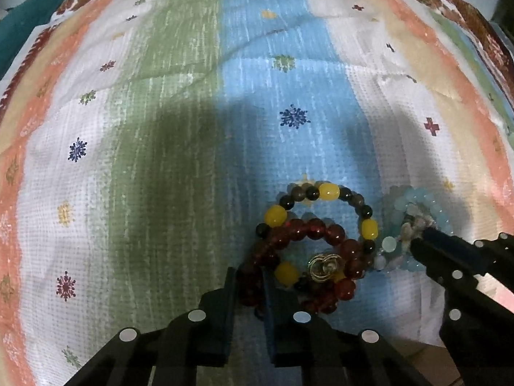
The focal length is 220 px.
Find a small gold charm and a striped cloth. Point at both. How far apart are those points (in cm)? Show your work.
Small gold charm: at (324, 266), depth ≈ 12.6 cm
Striped cloth: at (158, 133), depth ≈ 14.9 cm
Gap across the image ≈ 14.5 cm
Depth gap = 14.9 - 12.6 = 2.3 cm
Straight-line distance = √(gap across the image² + depth gap²) = √(14.5² + 2.3²) = 14.7 cm
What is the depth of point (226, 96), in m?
0.154
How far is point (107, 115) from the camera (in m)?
0.151
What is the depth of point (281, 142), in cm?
14.8
